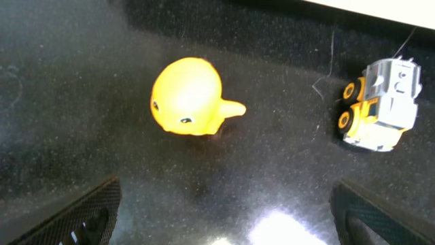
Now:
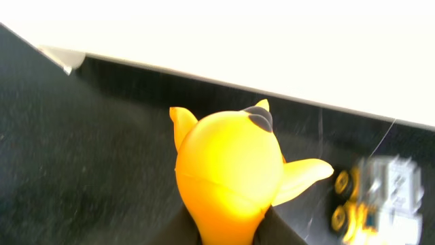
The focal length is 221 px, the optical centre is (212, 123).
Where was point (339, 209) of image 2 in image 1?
[345, 113]
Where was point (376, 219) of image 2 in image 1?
[377, 107]
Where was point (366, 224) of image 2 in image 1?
[368, 115]
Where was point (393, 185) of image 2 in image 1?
[396, 78]
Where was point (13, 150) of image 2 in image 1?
[53, 57]
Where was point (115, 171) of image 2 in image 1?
[143, 77]
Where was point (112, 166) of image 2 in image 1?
[140, 73]
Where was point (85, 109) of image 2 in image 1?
[116, 26]
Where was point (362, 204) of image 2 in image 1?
[366, 101]
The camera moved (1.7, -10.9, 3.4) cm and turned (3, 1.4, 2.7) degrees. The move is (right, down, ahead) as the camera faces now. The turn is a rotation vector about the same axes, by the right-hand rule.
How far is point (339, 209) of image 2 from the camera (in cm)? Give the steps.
Same point in image 1: (345, 113)
Lens distortion: small
With the camera's turn undone = (345, 113) rotated by (-3, -1.4, -2.7) degrees = (337, 119)
Disparity in y = 119 - 209 = -90 px
Pixels from centre = 119 - 123 = -4 px
Depth = (focal length · move down - pixels from centre · move ahead) / disparity = (221 · (-10.9) - (-4) · 3.4) / (-90) = (-2408.9 - (-13.6)) / (-90) = -2395.3 / (-90) = 26.6 cm
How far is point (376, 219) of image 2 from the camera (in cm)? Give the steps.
Same point in image 1: (377, 107)
Lens distortion: small
With the camera's turn undone = (377, 107) rotated by (-3, -1.4, -2.7) degrees = (368, 111)
Disparity in y = 111 - 219 = -108 px
Pixels from centre = 111 - 123 = -12 px
Depth = (focal length · move down - pixels from centre · move ahead) / disparity = (221 · (-10.9) - (-12) · 3.4) / (-108) = (-2408.9 - (-40.8)) / (-108) = -2368.1 / (-108) = 21.9 cm
